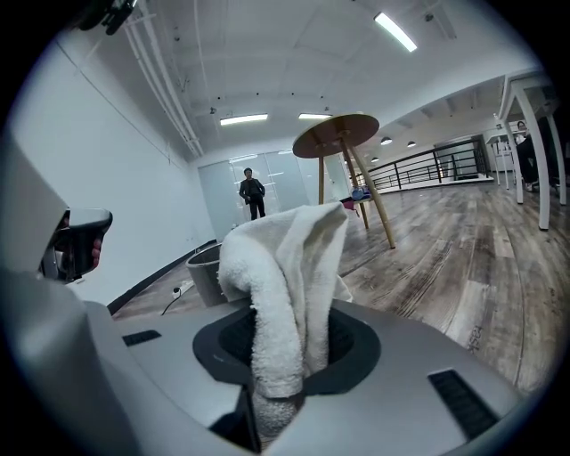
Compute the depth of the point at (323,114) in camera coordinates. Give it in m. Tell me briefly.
Around 3.30m.

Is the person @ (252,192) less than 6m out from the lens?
yes

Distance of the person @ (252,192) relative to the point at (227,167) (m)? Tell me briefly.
roughly 1.66m

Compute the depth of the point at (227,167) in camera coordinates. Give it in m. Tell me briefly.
Depth: 3.80m.

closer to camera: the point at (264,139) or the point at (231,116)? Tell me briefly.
Looks like the point at (231,116).

